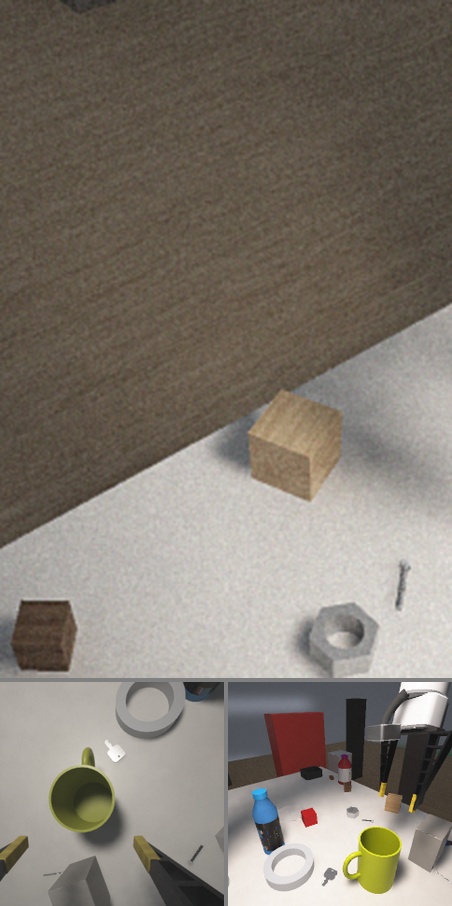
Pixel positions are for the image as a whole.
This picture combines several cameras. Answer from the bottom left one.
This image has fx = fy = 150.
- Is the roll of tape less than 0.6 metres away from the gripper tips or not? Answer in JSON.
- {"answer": true}
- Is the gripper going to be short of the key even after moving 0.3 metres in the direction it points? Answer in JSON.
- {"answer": false}
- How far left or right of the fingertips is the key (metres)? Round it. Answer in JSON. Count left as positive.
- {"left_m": -0.05}
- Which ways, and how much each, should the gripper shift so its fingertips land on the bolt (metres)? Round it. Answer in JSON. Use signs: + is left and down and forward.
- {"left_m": -0.18, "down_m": 0.09, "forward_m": 0.12}
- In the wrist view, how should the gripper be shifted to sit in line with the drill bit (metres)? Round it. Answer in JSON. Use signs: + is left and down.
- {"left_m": 0.07, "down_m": 0.14}
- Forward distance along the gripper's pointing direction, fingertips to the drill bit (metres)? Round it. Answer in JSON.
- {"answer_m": 0.15}
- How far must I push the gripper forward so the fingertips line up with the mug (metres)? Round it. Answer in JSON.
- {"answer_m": 0.18}
